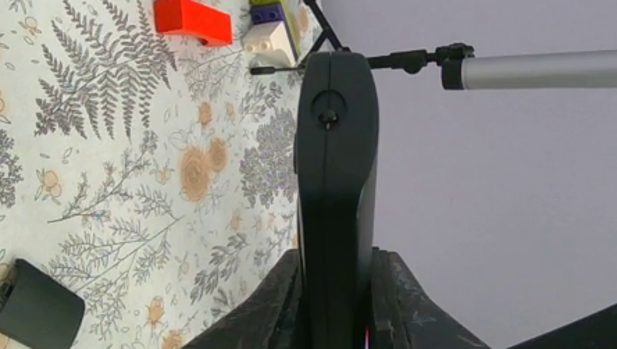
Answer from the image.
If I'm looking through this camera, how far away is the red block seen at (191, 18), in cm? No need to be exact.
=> Roughly 47cm from the viewpoint.
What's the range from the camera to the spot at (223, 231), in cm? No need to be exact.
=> Depth: 54cm.
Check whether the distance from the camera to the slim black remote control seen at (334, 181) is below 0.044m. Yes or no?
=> No.
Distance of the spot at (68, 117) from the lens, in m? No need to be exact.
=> Close to 0.38m.
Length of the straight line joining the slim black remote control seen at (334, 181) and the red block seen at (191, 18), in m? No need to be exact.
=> About 0.41m.
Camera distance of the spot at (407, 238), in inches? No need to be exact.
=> Close to 35in.
